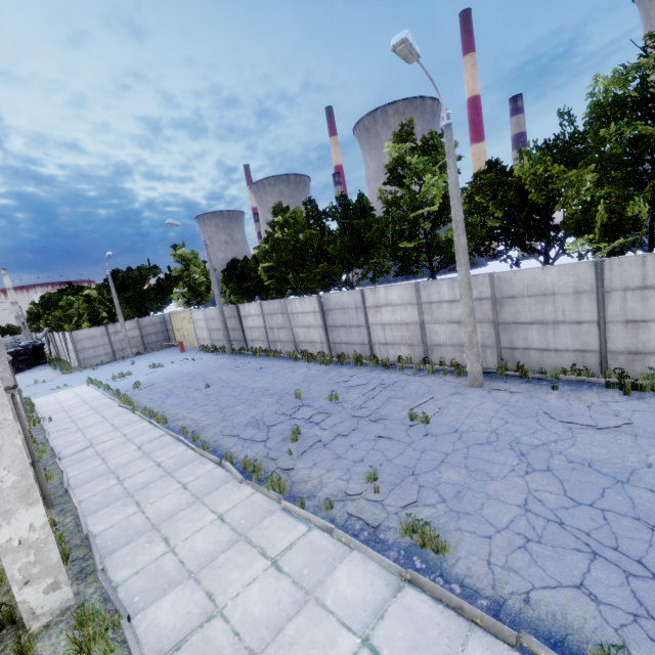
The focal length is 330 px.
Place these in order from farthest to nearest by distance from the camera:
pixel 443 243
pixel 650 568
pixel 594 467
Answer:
pixel 443 243 → pixel 594 467 → pixel 650 568

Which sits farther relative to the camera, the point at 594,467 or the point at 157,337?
the point at 157,337

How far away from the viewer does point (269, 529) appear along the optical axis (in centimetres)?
637

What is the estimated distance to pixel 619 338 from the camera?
9.77m

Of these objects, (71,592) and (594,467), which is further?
(594,467)

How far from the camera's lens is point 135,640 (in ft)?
15.3

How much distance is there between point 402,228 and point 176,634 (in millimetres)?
16298

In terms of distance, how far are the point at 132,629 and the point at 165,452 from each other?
6151 mm

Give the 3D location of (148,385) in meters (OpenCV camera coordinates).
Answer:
(-10.97, 3.55, 20.12)

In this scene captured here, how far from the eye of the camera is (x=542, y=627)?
4.00 m

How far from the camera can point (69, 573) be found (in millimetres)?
6203

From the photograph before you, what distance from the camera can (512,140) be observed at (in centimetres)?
7975

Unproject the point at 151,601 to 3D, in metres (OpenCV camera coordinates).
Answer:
(-2.85, 4.44, 5.31)

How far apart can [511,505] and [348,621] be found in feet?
11.5

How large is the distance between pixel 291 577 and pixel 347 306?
13.0 meters

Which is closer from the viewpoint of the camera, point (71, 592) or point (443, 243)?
point (71, 592)

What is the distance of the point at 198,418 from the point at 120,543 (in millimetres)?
6510

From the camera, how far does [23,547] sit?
509 centimetres

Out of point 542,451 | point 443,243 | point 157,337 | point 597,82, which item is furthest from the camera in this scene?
point 157,337

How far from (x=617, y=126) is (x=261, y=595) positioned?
16.1 meters

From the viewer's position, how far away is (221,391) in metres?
16.2

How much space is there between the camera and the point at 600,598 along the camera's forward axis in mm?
4211

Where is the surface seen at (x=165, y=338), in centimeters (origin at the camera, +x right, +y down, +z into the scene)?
(-1826, 121, 3688)
